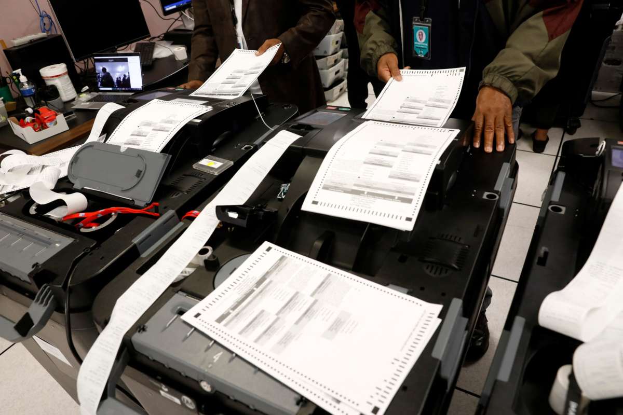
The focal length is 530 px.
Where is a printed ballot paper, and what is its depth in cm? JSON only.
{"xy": [379, 174], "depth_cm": 93.5}
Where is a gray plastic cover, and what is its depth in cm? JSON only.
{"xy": [118, 170], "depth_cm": 112.6}
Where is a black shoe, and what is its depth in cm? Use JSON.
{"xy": [479, 339], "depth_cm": 143.0}
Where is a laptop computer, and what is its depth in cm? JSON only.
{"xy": [114, 80], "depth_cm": 214.0}
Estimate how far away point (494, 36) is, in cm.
128.0
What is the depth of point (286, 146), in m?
1.075
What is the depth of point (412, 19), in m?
1.332
